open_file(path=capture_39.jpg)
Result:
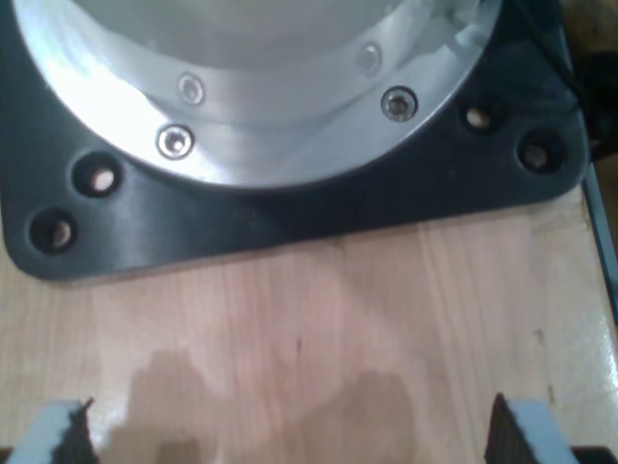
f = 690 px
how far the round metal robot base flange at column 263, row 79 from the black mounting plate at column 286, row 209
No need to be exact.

4 cm

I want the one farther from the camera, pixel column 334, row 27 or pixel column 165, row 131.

Pixel column 165, row 131

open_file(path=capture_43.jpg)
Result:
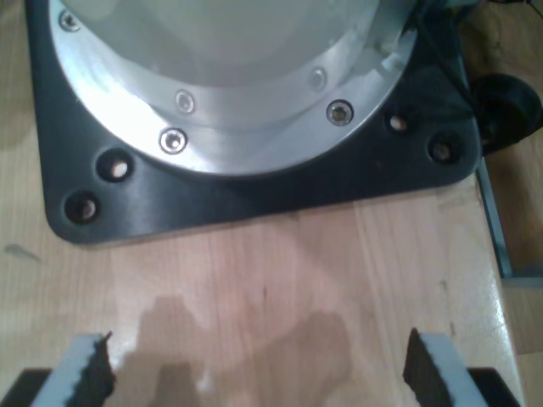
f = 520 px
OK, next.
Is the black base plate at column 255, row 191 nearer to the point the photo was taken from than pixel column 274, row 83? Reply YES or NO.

NO

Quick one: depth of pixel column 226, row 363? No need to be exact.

17 cm

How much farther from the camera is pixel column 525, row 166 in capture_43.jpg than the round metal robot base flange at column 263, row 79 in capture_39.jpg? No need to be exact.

74 cm

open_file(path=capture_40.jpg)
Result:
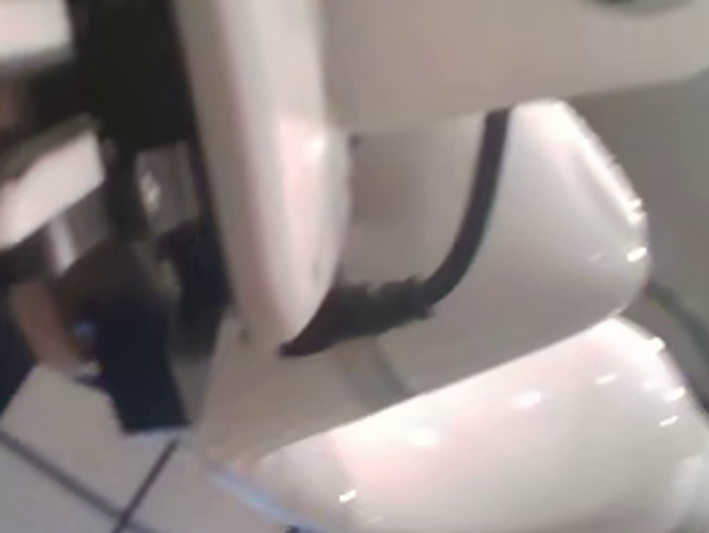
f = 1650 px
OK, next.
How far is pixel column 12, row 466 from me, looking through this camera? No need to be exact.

232 cm

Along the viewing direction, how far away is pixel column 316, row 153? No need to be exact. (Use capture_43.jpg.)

16 cm

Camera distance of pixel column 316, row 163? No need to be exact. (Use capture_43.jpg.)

17 cm

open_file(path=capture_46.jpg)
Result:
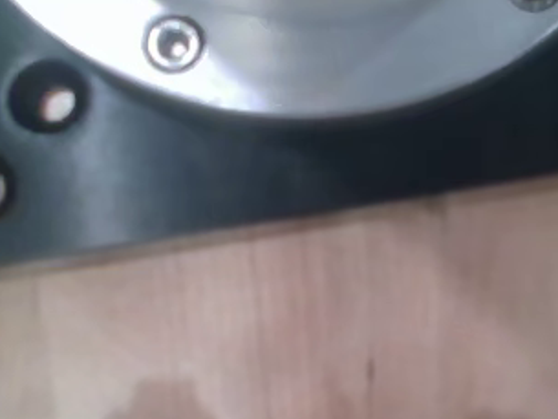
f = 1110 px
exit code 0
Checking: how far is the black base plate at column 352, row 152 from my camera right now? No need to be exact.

17 cm

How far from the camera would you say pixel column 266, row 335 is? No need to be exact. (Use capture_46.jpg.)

17 cm

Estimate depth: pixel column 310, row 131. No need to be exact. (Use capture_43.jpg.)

16 cm

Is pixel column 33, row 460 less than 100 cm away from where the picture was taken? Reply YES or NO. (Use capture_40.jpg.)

NO

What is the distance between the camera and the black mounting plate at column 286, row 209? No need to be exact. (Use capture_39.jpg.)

17 cm

